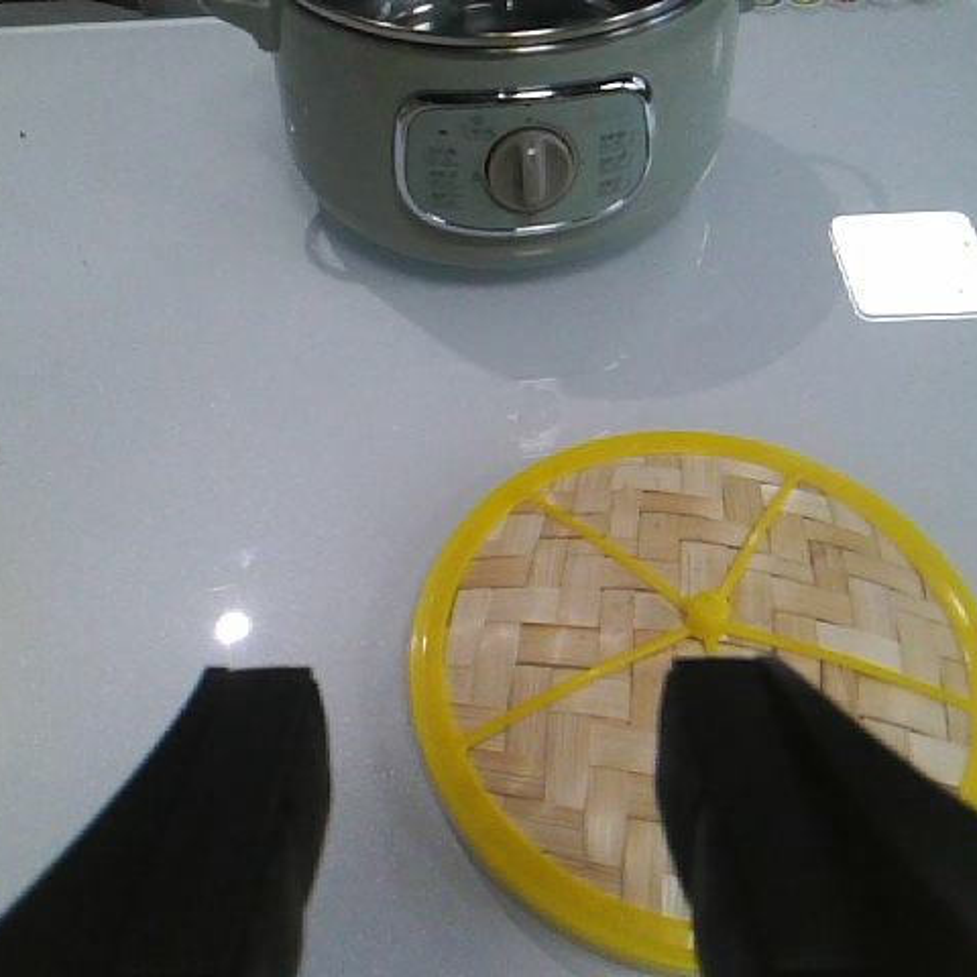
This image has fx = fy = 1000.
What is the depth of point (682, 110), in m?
0.481
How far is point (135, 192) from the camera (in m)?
0.600
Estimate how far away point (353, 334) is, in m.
0.521
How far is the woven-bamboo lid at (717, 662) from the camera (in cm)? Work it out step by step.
Actual size ≈ 21.8 cm
Endpoints: (446, 804), (935, 549)
Size in the image = √((935 - 446)² + (804 - 549)²) = 551 px
Distance from the camera = focal length · actual size / size in the image = 1000 · 21.8 / 551 = 39.6 cm
